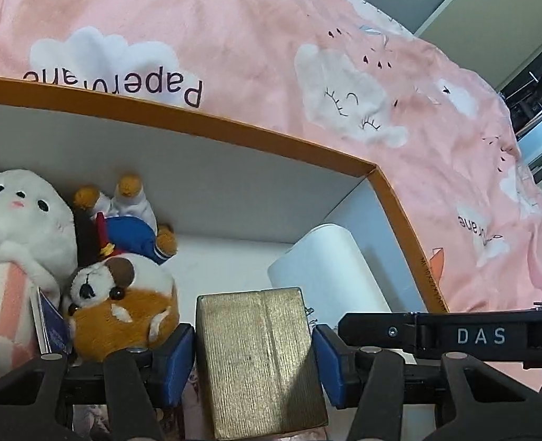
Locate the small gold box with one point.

(x=261, y=357)

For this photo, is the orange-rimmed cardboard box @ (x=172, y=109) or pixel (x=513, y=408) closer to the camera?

That would be pixel (x=513, y=408).

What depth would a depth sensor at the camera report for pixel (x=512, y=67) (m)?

It's 1.979 meters away.

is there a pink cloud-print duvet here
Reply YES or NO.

YES.

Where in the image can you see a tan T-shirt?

No tan T-shirt in view, so I can't say.

